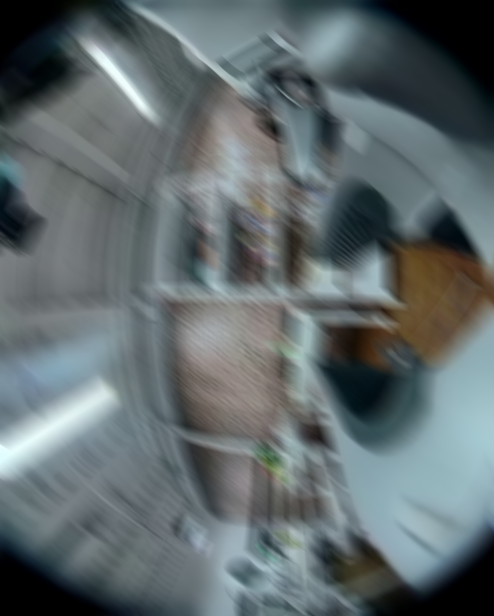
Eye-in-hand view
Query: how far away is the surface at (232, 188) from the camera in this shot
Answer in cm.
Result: 154
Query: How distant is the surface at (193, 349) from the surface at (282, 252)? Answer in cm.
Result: 154
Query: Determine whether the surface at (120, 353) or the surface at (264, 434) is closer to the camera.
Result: surface at (120, 353)
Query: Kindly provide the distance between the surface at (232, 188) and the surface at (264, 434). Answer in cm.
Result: 337
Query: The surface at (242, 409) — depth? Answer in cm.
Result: 171
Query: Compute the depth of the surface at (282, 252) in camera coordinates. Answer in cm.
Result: 151
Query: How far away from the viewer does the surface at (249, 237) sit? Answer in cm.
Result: 154
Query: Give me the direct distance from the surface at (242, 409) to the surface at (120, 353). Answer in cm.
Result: 162
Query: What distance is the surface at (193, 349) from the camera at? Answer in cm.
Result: 171
